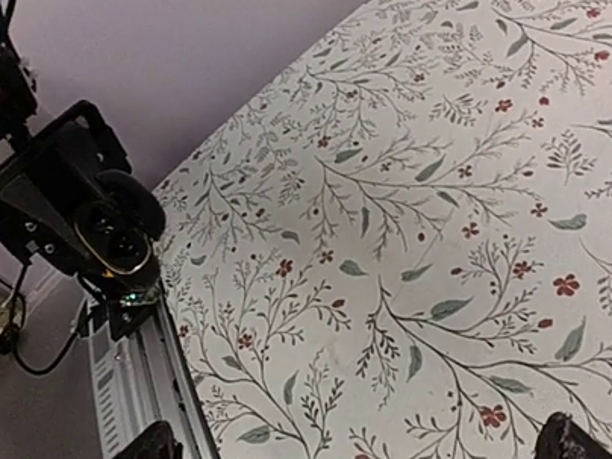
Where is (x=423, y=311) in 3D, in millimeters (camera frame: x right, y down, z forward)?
(83, 59, 360)

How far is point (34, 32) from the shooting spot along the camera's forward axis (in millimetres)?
632

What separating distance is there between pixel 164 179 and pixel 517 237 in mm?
552

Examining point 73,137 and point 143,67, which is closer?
point 73,137

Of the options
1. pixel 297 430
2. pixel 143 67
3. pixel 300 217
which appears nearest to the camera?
pixel 297 430

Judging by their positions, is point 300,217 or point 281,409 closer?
point 281,409

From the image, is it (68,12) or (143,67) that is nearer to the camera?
(68,12)

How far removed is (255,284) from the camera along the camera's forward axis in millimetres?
488

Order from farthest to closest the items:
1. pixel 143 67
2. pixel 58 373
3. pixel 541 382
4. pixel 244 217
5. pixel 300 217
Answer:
pixel 143 67, pixel 58 373, pixel 244 217, pixel 300 217, pixel 541 382

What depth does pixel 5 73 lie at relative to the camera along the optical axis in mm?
227

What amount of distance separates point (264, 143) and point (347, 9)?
323 mm

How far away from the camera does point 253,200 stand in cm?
57.6

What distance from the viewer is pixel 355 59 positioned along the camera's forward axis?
0.639 meters

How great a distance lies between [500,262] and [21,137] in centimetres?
32.6

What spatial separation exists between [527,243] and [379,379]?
0.461 ft

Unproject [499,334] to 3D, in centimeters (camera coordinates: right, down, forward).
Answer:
(12.3, 6.9, 31.3)

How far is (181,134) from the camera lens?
79.3 cm

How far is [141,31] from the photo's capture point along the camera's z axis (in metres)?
0.695

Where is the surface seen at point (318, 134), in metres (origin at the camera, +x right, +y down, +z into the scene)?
(0.014, -0.108, 0.580)

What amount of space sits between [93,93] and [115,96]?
36 millimetres

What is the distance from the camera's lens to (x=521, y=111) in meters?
0.414

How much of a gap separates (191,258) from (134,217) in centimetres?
32.8

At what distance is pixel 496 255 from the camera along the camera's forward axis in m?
0.349
